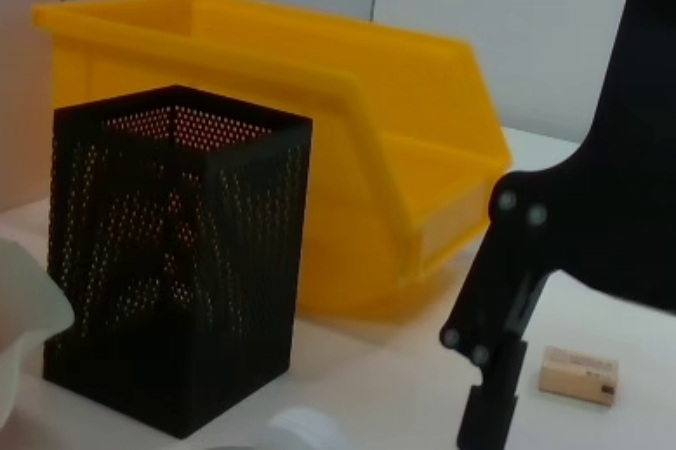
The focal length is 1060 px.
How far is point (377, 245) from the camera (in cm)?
47.6
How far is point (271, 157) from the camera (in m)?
0.398
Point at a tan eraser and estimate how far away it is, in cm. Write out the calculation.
Location: (569, 374)
Opposite edges: (542, 368), (615, 384)
Size in pixels = √((615 - 542)² + (384 - 368)²) = 75 px
Real size ≈ 3.1 cm
Distance = focal length × real size / size in pixels = 1060 × 3.1 / 75 = 43.8 cm
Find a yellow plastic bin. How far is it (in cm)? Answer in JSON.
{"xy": [410, 153], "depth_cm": 59.1}
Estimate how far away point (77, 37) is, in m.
0.523
